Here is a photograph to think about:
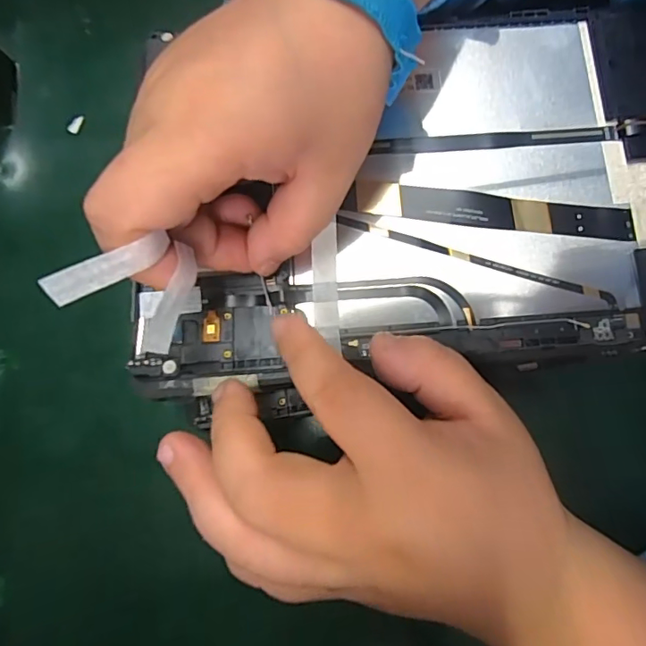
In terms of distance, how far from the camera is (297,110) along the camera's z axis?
142 mm

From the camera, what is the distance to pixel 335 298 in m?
0.195

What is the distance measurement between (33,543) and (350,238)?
0.192 metres

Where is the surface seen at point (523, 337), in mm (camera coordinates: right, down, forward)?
(76, 5, 183)

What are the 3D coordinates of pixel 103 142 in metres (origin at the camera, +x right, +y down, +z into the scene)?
(-0.112, -0.096, 0.271)

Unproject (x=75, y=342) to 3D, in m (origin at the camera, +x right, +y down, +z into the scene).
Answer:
(-0.115, 0.007, 0.260)

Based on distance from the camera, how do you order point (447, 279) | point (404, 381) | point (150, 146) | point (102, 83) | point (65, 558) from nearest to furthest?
point (150, 146), point (404, 381), point (447, 279), point (65, 558), point (102, 83)

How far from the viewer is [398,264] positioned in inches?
7.67

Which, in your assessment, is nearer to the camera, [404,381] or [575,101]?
[404,381]

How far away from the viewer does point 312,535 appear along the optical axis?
0.151 metres

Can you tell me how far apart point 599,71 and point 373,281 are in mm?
133

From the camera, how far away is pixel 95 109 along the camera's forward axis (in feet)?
0.896

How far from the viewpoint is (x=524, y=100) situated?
19.8cm

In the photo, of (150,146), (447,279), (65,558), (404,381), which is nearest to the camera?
(150,146)

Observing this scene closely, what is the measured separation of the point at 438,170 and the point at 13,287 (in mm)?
209

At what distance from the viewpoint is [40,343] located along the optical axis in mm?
260

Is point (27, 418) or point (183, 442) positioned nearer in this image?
point (183, 442)

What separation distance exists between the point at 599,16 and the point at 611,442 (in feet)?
0.680

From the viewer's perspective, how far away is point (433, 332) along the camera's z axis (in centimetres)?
18.8

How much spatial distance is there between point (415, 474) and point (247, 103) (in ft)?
0.368

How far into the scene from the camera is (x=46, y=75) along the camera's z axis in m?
0.277

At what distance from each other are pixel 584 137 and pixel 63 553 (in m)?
0.285

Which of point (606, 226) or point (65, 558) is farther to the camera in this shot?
point (65, 558)
